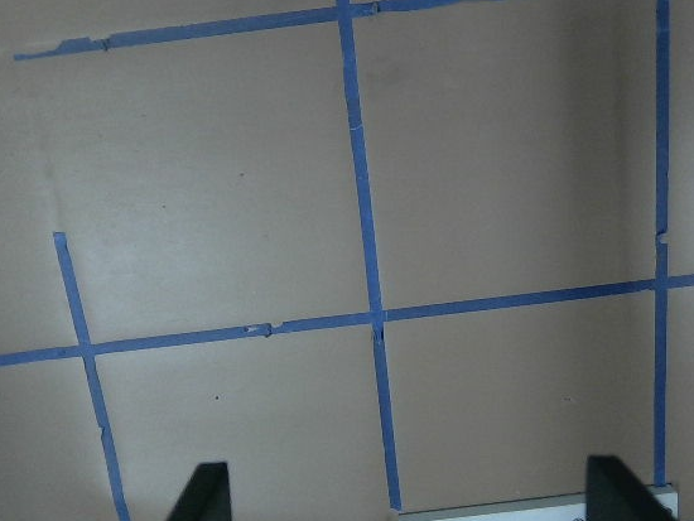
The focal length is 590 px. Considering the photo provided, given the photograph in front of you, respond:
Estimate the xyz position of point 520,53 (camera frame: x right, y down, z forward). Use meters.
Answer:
(0.131, -0.156, 0.440)

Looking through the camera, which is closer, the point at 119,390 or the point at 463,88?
the point at 463,88

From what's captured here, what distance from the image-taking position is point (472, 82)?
445mm

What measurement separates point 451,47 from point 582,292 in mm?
225

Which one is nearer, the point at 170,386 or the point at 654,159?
the point at 654,159

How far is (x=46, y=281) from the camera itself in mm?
485

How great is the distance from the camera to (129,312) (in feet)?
1.61

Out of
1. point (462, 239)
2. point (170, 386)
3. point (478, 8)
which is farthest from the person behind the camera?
point (170, 386)

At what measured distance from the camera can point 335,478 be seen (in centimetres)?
52.6

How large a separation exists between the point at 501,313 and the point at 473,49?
0.694 ft

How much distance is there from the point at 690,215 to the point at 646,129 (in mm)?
81

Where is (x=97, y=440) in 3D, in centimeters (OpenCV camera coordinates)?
(-21.8, 15.8, 51.9)

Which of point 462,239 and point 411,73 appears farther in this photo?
point 462,239

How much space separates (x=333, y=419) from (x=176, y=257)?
19.2cm

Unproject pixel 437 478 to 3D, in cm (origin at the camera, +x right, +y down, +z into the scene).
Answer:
(8.1, 19.6, 52.5)

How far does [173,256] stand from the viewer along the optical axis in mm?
479

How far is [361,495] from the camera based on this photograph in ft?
1.74

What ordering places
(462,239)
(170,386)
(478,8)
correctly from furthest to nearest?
(170,386)
(462,239)
(478,8)

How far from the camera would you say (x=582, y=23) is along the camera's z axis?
43.5 cm

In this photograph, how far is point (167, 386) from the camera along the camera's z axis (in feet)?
1.66

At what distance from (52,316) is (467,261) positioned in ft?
1.13

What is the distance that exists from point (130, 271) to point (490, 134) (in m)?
0.31

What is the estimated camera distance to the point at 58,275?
48.3 centimetres
